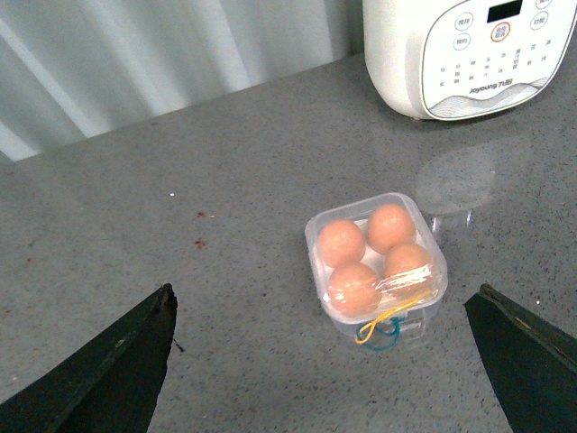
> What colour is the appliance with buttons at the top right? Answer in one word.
White
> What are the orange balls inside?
The orange balls are inside a clear plastic container.
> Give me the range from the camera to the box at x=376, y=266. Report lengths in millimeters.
283
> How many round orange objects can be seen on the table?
Four round objects
